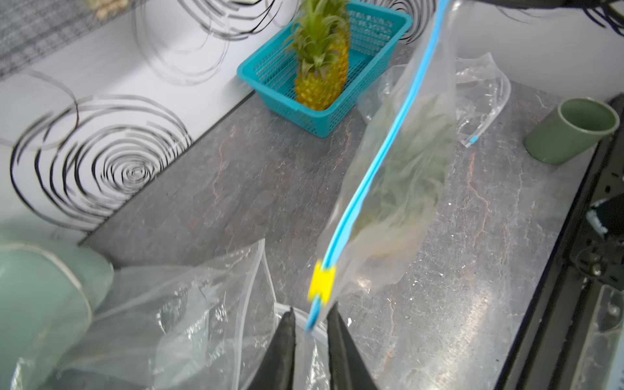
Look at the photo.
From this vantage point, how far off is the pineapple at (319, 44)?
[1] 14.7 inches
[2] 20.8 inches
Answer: [1]
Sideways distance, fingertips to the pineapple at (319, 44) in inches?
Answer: right 0.7 inches
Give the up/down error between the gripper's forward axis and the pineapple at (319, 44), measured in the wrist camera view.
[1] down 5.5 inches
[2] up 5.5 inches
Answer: [2]
